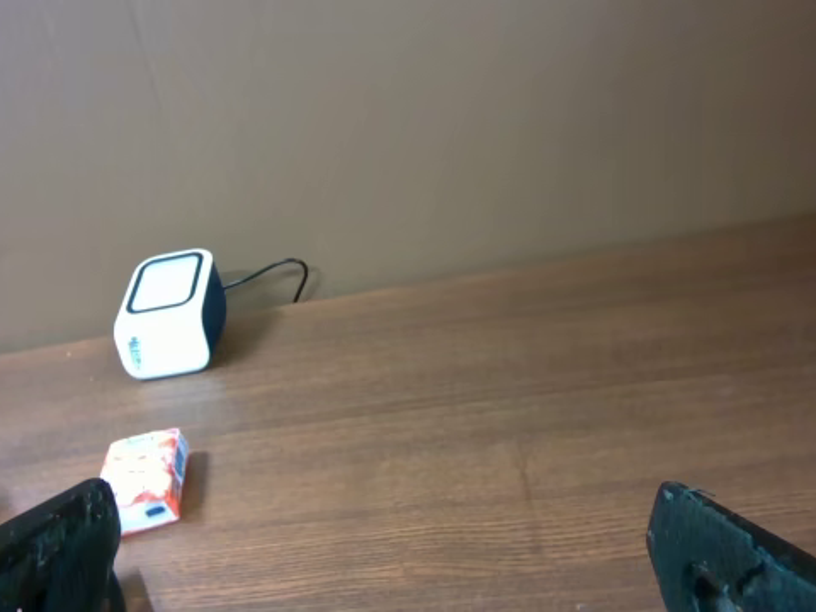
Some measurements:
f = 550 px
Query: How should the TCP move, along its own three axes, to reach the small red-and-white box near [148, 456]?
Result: 16.5 cm to the left, then 18.3 cm down, then 22.9 cm forward
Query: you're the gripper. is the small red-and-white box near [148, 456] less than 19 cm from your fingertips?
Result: no
